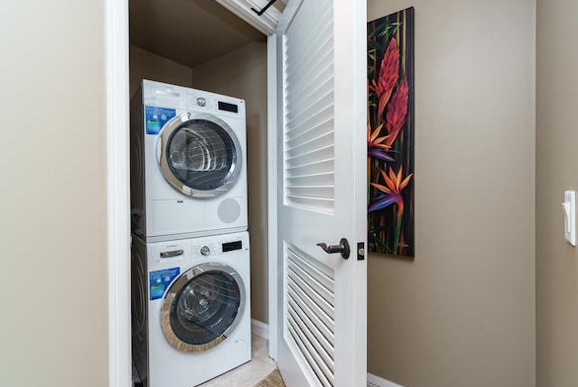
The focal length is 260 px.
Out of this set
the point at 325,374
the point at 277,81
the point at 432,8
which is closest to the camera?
the point at 325,374

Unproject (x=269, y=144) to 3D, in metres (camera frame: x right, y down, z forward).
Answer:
(-0.12, -0.32, 1.67)

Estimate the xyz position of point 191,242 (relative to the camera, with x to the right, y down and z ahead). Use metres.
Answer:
(-0.55, 0.28, 1.50)

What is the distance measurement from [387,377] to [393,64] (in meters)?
1.62

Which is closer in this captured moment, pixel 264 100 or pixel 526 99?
pixel 526 99

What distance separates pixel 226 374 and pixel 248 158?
1.51m

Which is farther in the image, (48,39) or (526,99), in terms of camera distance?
(526,99)

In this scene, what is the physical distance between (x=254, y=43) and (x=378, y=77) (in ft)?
3.83

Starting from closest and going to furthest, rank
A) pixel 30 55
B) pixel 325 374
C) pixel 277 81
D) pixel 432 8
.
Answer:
pixel 30 55, pixel 325 374, pixel 432 8, pixel 277 81

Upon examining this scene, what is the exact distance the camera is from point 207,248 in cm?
155

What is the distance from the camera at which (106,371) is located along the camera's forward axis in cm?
83

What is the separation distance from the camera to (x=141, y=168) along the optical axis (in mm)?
1432

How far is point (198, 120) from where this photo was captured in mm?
1529

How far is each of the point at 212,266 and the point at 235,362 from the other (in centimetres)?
66

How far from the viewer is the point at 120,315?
0.85 m

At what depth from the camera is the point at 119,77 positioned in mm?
828

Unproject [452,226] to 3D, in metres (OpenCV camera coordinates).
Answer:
(0.76, 0.15, 1.18)

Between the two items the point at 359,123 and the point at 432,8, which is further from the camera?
the point at 432,8

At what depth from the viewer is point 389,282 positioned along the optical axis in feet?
4.45

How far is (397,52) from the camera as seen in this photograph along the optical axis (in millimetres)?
1262

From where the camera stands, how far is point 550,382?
2.76 ft

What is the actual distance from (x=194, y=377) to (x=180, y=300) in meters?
0.46

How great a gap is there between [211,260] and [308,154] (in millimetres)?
884
